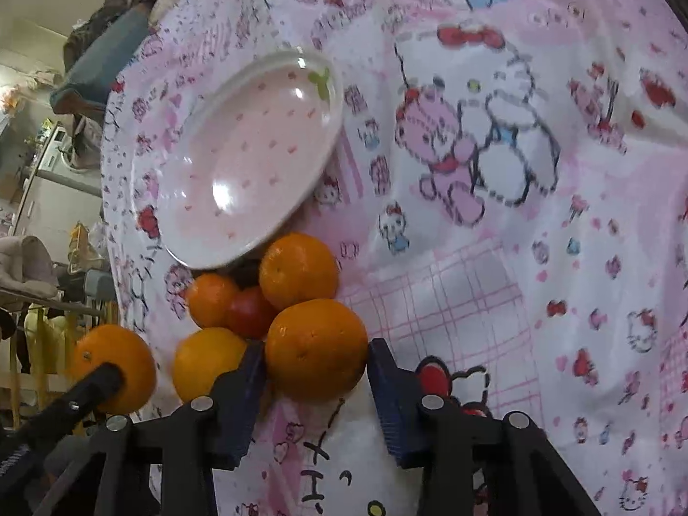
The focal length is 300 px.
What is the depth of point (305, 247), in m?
0.15
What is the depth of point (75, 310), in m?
1.09
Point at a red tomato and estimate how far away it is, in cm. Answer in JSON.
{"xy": [252, 313], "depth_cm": 16.3}
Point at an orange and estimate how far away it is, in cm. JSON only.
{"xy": [206, 365], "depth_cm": 14.7}
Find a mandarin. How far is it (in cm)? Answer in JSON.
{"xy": [315, 356], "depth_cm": 10.1}
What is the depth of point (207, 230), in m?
0.23
